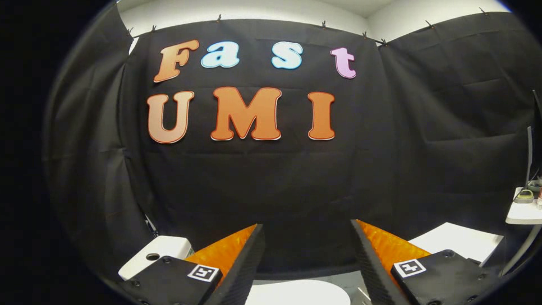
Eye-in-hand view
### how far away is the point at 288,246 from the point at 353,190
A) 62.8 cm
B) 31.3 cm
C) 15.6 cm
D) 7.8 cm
A

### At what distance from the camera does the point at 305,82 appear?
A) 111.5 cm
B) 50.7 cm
A

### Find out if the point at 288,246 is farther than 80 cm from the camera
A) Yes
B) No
A

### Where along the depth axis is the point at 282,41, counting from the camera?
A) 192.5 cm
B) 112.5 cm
B

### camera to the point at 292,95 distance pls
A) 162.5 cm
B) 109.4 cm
B

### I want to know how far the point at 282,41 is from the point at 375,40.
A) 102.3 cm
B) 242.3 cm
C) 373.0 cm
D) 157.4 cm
A

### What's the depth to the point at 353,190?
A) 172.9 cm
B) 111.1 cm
B

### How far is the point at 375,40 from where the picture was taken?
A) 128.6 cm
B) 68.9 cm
A

